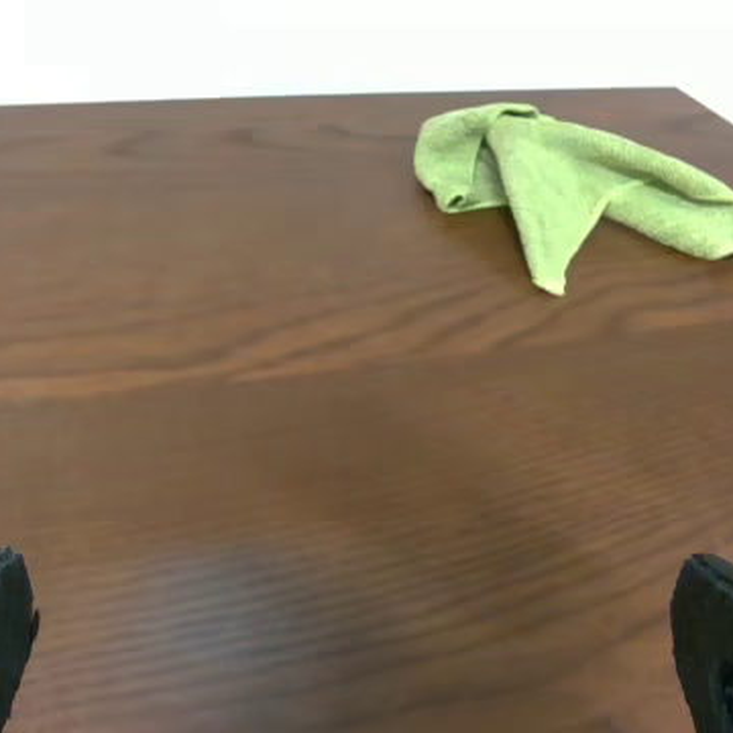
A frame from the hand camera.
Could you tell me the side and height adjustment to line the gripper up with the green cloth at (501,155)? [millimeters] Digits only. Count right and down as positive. (101, -15)
